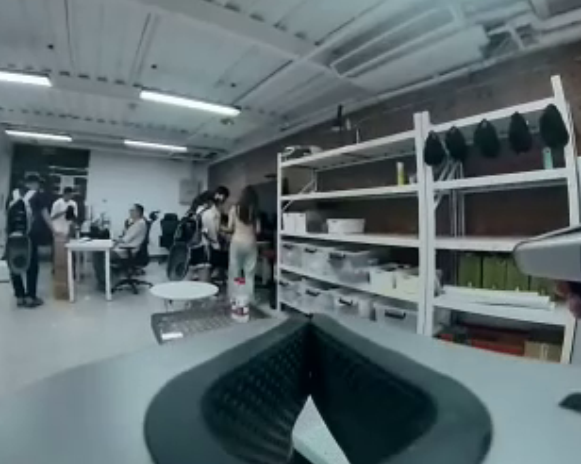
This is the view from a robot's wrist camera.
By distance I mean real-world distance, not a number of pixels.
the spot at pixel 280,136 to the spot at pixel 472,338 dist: 12.6 feet
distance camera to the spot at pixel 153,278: 16.3 feet
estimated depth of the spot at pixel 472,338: 6.3 feet
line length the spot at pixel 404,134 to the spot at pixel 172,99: 8.2 feet
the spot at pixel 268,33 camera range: 6.9 feet
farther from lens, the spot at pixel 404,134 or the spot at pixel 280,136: the spot at pixel 280,136
